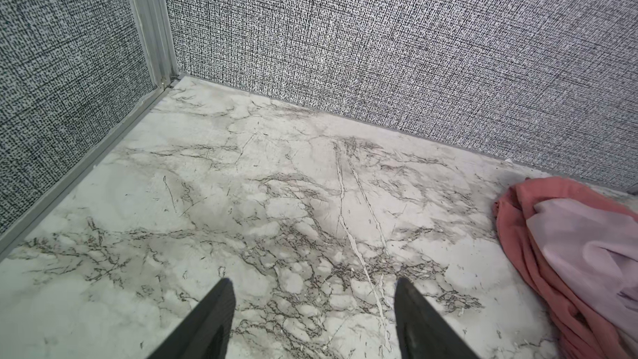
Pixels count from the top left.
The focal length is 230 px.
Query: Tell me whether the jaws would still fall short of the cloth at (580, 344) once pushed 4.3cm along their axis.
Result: Yes
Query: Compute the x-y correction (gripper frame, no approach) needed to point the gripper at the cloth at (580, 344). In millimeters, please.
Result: Right 323mm and down 224mm
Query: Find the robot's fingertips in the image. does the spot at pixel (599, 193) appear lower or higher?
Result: Higher
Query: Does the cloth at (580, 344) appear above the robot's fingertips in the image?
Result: No
